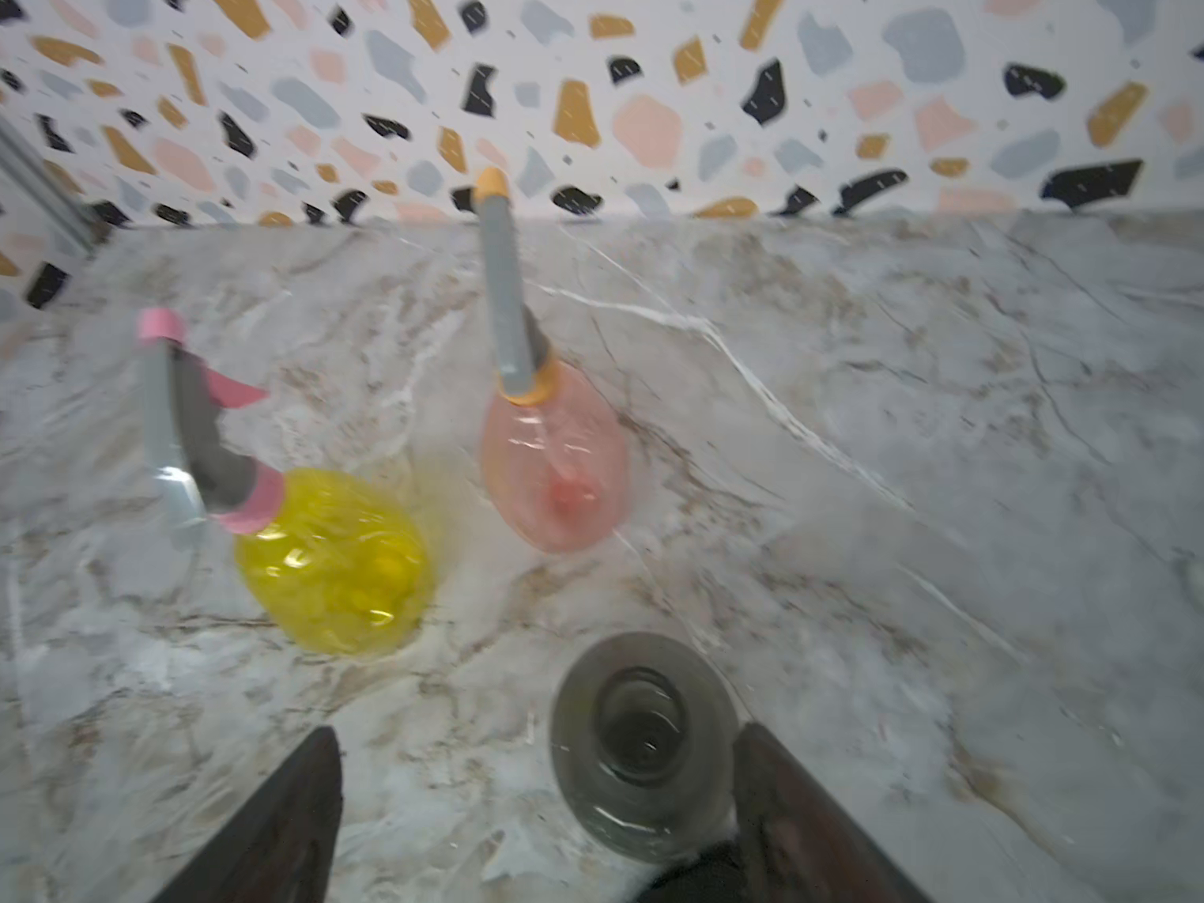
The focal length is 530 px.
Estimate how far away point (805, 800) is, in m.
0.074
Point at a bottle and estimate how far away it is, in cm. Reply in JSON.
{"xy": [330, 554], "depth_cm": 26.4}
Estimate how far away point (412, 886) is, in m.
0.267
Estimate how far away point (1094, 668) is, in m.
0.259
